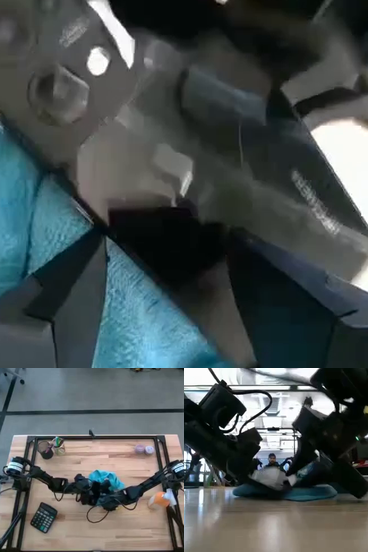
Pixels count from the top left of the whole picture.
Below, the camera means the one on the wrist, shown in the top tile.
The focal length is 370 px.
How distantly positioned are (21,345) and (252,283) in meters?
0.058

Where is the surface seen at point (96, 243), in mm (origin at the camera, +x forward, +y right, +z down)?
(89, -22, 15)

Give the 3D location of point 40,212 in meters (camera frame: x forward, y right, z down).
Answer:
(0.107, -0.044, 0.009)

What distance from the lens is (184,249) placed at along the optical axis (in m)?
0.109

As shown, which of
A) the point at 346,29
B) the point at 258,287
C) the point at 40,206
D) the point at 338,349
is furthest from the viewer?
the point at 346,29

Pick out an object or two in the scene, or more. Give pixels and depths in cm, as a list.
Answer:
- phone (155, 128): 11.1 cm

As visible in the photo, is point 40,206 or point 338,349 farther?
point 40,206

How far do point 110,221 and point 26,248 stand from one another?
0.027 metres

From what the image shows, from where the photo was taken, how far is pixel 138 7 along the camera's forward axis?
0.112m

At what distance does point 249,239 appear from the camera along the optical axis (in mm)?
96

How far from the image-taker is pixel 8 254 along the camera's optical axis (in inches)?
3.95

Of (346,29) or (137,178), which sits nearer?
(137,178)

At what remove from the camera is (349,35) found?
140 mm

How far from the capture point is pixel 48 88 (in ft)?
0.314

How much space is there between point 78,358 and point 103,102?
67 millimetres

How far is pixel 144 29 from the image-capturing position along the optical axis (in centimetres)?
11.2

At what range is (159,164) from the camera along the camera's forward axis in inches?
4.33

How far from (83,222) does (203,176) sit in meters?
0.039
